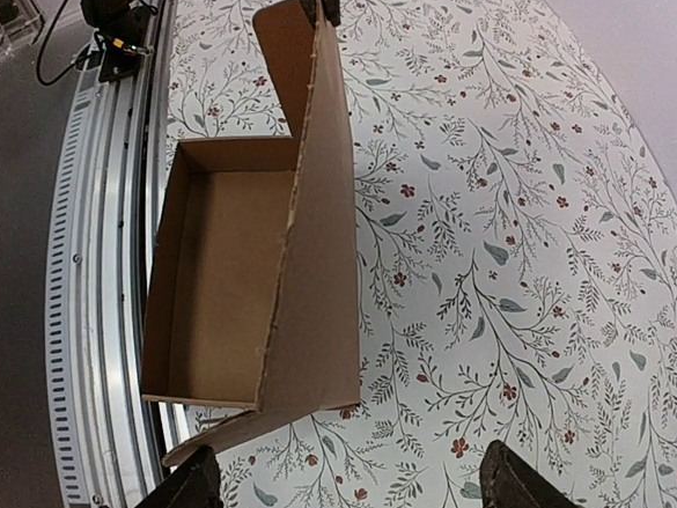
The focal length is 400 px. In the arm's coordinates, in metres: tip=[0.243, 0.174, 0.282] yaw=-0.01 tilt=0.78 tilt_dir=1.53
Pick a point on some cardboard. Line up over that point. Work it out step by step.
Cardboard: pixel (252, 313)
Spot straight below the gripper: (342, 420)
Error right in the picture: about -0.086 m
Error up in the picture: about 0.104 m
Picture right, in the arm's axes = (cos(yaw), sin(yaw)) = (cos(-0.01), sin(-0.01)) = (1.000, -0.010)
Picture up, in the arm's axes = (-sin(yaw), cos(yaw)) = (0.010, 1.000)
Move = error right * picture right + error up * picture up = -0.086 * (1.000, -0.010) + 0.104 * (0.010, 1.000) = (-0.085, 0.105) m
New position = tip + move = (0.243, 0.174) + (-0.085, 0.105) = (0.158, 0.279) m
Distance to move = sqrt((-0.085)^2 + 0.105^2) = 0.135 m
Lined up already (within 0.02 m)? 0.135 >= 0.02, so no
